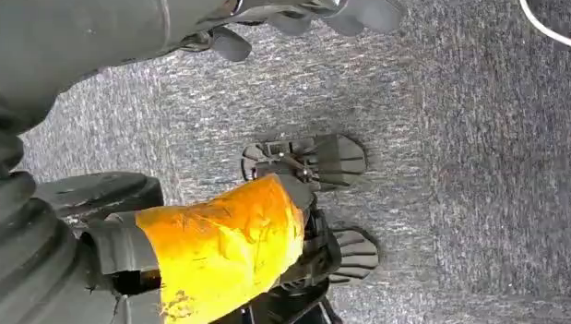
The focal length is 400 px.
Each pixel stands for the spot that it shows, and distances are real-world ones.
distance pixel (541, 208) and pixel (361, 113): Straight line: 29.1 centimetres.
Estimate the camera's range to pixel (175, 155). The depth is 73.9 centimetres.
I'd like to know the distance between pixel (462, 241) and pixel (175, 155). The distance is about 51.0 centimetres.
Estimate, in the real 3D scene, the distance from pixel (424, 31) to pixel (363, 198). About 26.9 centimetres apart.
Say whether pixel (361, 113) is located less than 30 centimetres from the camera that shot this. no
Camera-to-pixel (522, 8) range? Estimated at 50.3 centimetres.
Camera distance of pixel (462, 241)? Its depth is about 59.3 centimetres.
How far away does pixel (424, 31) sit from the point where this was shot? The camera is 55.2 centimetres from pixel (424, 31).
